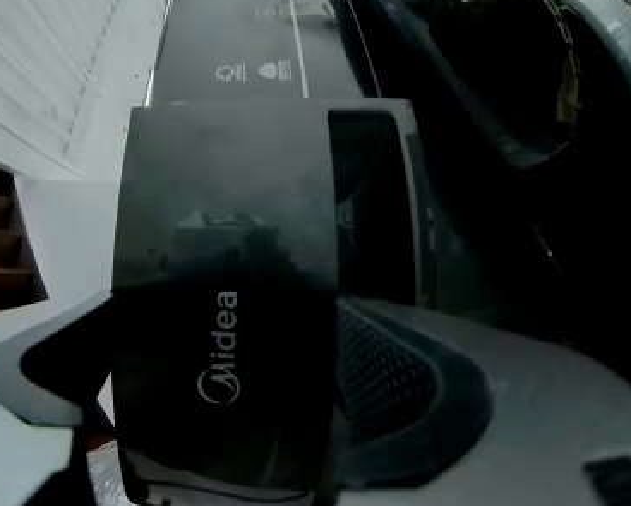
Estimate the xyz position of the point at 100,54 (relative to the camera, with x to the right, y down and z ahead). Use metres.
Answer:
(-2.346, -2.190, 1.658)

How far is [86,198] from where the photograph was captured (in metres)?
1.217

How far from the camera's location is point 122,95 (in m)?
2.357

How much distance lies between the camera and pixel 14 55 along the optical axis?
0.650 meters

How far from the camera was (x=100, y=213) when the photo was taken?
1.246 m

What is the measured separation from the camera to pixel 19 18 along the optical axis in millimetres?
525

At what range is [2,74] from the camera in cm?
62.4

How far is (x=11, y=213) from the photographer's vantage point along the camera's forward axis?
3.068 ft

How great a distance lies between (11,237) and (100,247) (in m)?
0.595

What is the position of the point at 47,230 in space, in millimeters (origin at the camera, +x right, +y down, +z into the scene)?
(-1655, -17, 1093)

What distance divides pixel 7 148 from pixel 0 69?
678 mm

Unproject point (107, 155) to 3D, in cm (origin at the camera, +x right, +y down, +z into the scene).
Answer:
(-244.4, -106.2, 226.1)

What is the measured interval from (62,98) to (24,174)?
1.065 m

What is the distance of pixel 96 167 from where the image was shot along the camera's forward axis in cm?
205.8

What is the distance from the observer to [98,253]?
1.222 m
